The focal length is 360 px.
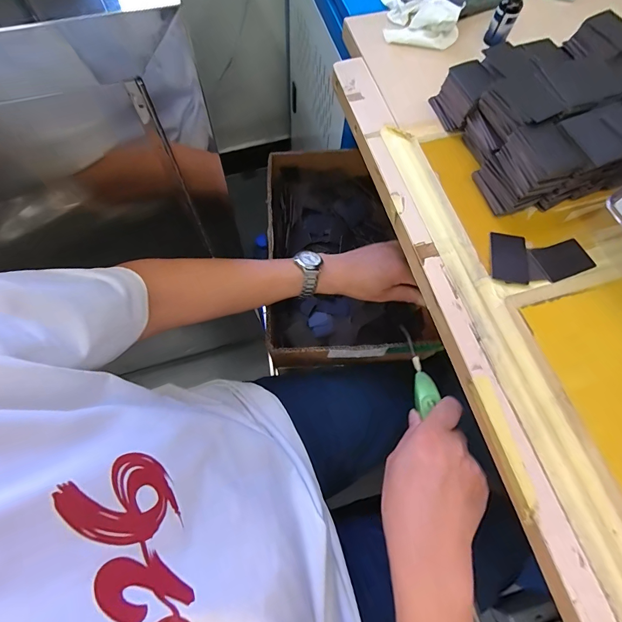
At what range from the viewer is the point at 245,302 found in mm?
449

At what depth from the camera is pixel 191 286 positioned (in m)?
0.398

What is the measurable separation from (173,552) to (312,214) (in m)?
0.551

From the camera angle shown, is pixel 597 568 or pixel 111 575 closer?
pixel 111 575

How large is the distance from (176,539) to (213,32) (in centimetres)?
104.0

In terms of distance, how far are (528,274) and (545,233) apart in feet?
0.185

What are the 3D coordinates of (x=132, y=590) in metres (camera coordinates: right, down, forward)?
(-0.097, 0.149, 0.207)

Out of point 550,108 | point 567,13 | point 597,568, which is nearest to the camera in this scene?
point 597,568

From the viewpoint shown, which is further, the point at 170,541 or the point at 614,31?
the point at 614,31

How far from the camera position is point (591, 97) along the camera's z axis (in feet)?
1.089

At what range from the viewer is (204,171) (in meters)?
0.475

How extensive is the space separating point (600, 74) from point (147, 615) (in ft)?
1.842

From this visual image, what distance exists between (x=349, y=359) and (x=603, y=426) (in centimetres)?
31.6

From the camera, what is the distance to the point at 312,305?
627mm

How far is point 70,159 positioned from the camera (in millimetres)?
424

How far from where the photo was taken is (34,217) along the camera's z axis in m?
0.601

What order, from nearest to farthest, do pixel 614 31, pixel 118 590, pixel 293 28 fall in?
pixel 118 590
pixel 614 31
pixel 293 28

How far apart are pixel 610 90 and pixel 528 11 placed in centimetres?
27.6

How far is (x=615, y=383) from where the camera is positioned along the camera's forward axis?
1.044 ft

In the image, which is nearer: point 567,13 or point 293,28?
point 567,13

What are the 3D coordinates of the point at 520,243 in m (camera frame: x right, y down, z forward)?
(0.213, -0.072, 0.368)

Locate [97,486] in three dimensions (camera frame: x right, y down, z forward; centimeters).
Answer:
(-12.3, 9.9, 21.3)

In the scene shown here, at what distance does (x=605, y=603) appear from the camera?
0.275 meters
